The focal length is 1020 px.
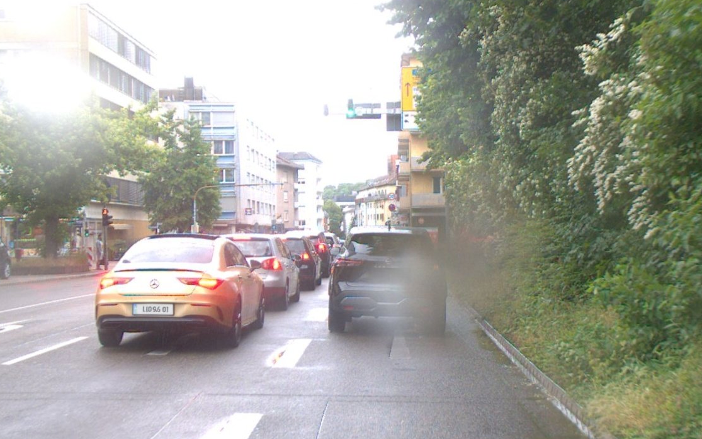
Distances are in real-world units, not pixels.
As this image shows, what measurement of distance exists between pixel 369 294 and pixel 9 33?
2766 inches

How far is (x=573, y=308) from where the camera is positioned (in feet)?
38.5

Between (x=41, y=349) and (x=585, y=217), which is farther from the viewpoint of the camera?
(x=41, y=349)

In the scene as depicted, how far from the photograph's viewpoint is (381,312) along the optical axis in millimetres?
14726

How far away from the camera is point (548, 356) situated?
11.0 meters

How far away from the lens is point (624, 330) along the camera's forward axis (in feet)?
28.9

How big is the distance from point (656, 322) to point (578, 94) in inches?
160

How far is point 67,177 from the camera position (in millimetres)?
46434

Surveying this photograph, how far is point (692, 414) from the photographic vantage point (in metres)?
6.33

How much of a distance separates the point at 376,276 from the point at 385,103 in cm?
3640

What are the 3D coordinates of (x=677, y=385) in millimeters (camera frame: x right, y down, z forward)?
(2216, 1077, 6787)

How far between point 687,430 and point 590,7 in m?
6.46

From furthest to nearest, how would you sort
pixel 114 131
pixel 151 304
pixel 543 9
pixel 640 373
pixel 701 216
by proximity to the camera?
pixel 114 131, pixel 151 304, pixel 543 9, pixel 640 373, pixel 701 216

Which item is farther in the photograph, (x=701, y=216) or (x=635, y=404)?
(x=635, y=404)

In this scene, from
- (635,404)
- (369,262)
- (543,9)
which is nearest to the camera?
(635,404)

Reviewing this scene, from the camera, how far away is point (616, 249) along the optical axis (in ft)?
35.2

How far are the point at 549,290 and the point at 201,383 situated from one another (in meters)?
4.11

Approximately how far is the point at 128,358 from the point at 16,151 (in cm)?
3327

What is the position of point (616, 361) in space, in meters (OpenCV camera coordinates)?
(2.32, 1.18, 8.77)

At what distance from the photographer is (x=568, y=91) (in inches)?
455

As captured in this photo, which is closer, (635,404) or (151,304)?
(635,404)

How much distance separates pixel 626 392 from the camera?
7.79 meters

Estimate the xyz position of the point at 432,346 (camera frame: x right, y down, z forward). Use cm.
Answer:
(113, 166, 1389)
